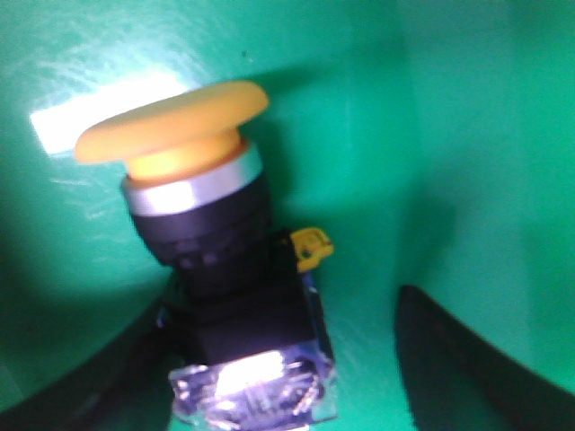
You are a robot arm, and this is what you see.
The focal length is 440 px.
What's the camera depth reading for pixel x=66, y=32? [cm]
about 10.0 cm
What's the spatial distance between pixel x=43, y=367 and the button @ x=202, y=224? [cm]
about 7.9 cm
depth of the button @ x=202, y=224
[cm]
about 8.3 cm
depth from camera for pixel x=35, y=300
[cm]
about 11.9 cm
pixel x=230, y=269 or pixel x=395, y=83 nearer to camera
pixel x=230, y=269
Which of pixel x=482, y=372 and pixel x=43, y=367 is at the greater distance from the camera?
pixel x=43, y=367
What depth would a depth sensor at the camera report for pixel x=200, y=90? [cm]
about 8.6 cm
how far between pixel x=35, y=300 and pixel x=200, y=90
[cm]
about 7.6 cm
